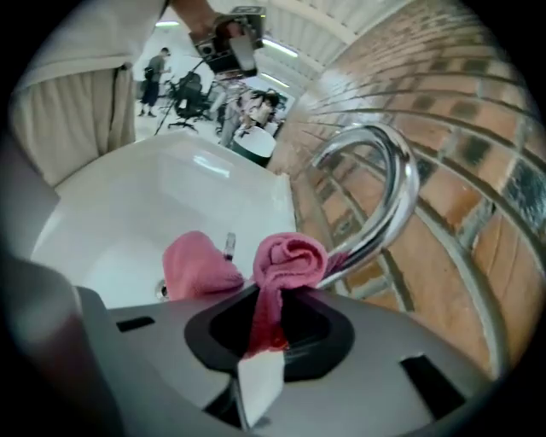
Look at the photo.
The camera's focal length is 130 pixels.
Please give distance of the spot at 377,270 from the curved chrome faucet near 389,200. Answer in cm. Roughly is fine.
9 cm
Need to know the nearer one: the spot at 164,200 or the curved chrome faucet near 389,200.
The curved chrome faucet near 389,200
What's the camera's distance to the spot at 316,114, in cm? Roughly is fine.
60 cm
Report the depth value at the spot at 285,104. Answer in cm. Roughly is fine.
309 cm
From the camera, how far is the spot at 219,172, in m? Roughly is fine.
0.40 m
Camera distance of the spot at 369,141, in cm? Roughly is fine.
9 cm
